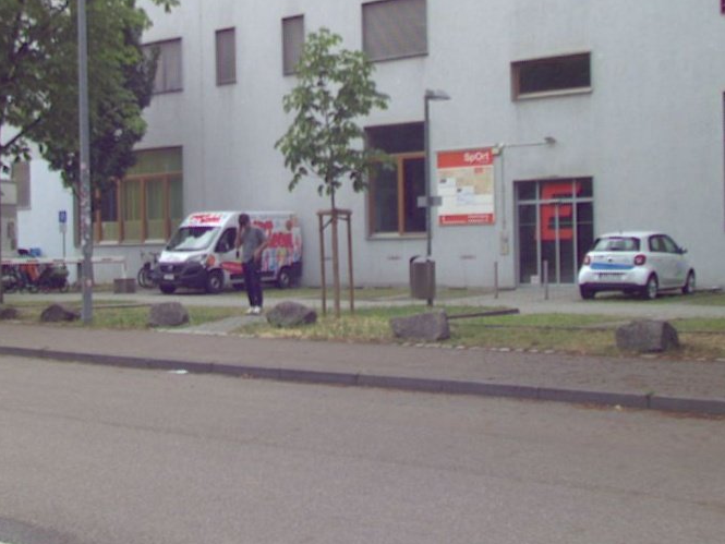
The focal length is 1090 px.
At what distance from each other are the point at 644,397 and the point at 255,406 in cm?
335

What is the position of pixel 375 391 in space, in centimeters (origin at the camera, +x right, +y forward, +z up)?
(10, 1059, -112)

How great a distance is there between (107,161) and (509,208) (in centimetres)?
1344

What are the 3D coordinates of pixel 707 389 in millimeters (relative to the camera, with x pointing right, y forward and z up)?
(2829, 9533, -951)

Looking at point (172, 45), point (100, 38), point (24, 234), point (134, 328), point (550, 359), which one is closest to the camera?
point (550, 359)

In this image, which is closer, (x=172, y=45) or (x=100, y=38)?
(x=100, y=38)

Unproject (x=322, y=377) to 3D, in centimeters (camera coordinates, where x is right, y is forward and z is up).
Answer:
(-45, 1154, -108)

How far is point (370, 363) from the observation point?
11.8 meters

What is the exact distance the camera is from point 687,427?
854cm

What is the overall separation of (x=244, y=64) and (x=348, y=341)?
24277mm

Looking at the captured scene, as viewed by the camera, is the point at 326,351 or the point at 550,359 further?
the point at 326,351

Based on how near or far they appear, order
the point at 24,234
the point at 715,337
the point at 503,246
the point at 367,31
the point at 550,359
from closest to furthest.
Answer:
the point at 550,359, the point at 715,337, the point at 503,246, the point at 367,31, the point at 24,234

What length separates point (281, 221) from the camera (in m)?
34.6

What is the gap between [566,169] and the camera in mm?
30817

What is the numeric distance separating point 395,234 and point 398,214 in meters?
2.35

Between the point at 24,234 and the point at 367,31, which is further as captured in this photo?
the point at 24,234

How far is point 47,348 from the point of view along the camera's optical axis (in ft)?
46.1

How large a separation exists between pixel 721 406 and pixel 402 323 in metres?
5.59

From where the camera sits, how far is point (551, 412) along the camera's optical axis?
9196 millimetres

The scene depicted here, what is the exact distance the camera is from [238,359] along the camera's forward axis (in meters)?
12.3

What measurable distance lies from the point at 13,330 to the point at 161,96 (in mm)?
23468

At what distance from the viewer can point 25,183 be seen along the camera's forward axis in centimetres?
4300

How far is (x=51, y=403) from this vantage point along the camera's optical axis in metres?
9.77
